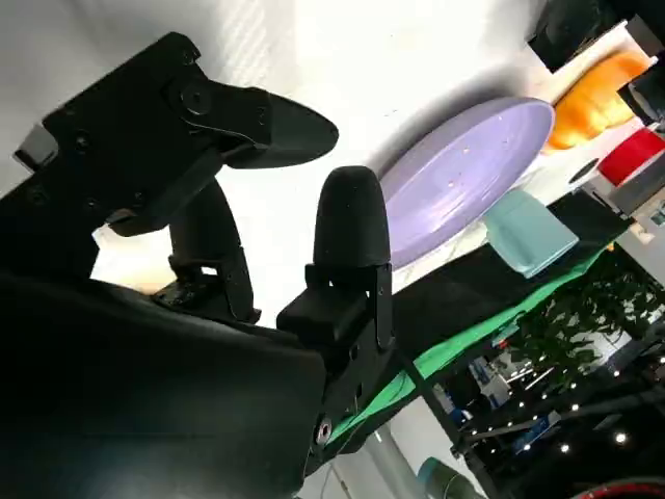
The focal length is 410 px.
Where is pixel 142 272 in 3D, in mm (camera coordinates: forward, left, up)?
(226, 106, -11)

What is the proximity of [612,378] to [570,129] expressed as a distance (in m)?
5.098

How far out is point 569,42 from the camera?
22.7cm

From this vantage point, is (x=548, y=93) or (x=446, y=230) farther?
(x=446, y=230)

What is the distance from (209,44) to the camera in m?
0.136

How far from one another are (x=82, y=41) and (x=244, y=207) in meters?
0.116

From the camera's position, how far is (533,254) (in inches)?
18.82

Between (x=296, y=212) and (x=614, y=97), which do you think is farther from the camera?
(x=614, y=97)

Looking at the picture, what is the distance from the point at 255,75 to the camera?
0.157 m

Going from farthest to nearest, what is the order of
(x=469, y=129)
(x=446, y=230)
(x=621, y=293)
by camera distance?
1. (x=621, y=293)
2. (x=446, y=230)
3. (x=469, y=129)

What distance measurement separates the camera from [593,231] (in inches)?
41.16

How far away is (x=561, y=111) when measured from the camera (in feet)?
1.170

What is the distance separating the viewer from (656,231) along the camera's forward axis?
85.61 inches

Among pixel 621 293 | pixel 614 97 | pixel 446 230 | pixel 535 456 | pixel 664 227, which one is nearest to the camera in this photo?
pixel 614 97

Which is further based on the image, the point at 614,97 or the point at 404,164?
the point at 614,97

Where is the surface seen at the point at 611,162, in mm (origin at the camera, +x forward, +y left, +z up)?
(688, -475, 155)

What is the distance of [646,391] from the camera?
415.6 cm

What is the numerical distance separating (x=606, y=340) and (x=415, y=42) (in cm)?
494.9

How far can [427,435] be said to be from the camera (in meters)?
1.486

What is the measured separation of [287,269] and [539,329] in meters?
4.463

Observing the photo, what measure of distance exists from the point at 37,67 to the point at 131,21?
0.096 ft

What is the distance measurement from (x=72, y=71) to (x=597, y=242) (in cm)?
119.7

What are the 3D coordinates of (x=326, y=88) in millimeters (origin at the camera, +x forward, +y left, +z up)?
(185, 3, 75)
